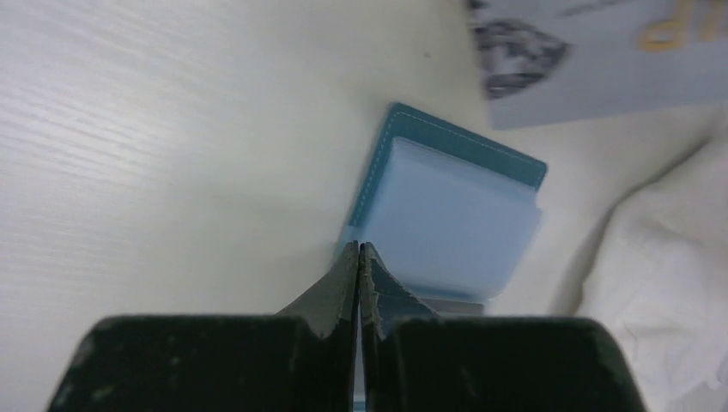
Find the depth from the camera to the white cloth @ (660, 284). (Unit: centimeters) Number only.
24.1
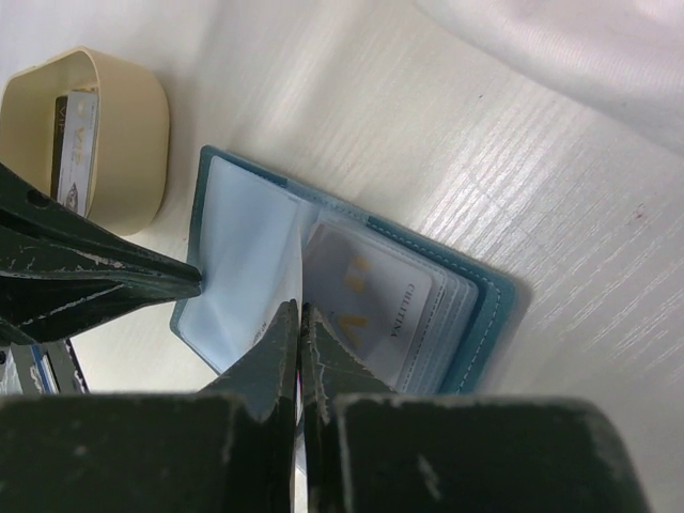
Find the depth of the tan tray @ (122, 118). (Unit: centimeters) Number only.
22.5
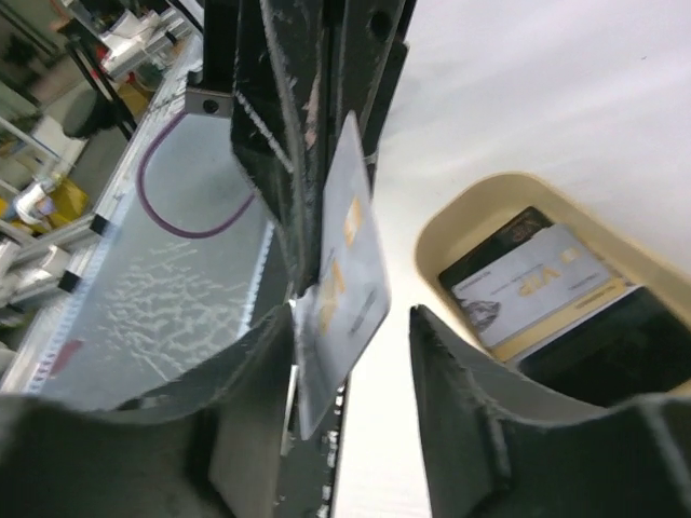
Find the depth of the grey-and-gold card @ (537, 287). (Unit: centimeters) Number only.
29.6
